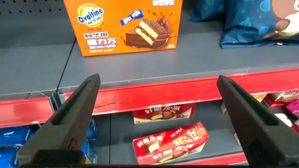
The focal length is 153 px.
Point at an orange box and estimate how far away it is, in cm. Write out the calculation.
Pixel: (124, 25)
Opposite edges: (73, 28), (179, 28)
Size in pixels = 179 - 73 = 106 px
True size ≈ 18.4 cm
Distance = focal length × true size / size in pixels = 153 × 18.4 / 106 = 26.6 cm
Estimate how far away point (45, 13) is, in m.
0.417
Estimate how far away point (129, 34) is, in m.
0.273
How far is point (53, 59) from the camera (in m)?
0.280
